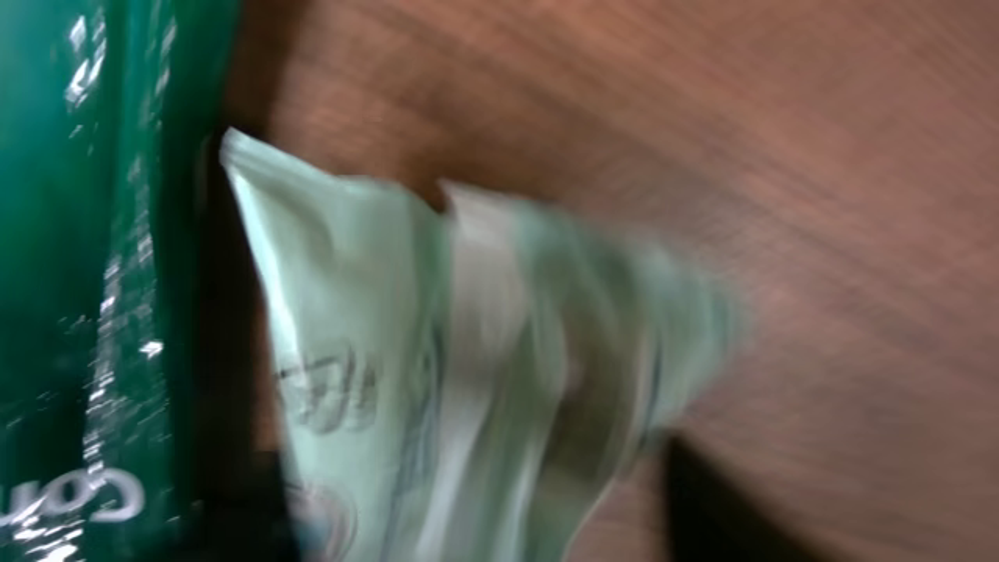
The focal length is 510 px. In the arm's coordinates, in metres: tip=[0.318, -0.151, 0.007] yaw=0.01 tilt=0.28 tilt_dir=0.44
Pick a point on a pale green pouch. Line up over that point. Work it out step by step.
Pale green pouch: at (497, 341)
Spot straight below the gripper: (481, 425)
Gap right in the image ≈ 0.004 m
Gap up in the image ≈ 0.018 m
Image right, in the arm's axes = (cos(yaw), sin(yaw)) = (cos(0.01), sin(0.01)) = (1.000, 0.010)
Image up, in the arm's axes = (-sin(yaw), cos(yaw)) = (-0.010, 1.000)
Move = gap right × image right + gap up × image up = 0.004 × (1.000, 0.010) + 0.018 × (-0.010, 1.000) = (0.004, 0.018) m
Goal = tip + move = (0.318, -0.151) + (0.004, 0.018) = (0.322, -0.133) m
Distance to move = √(0.004² + 0.018²) = 0.018 m
Lined up to begin with (within 0.02 m)? 0.018 < 0.02, so yes
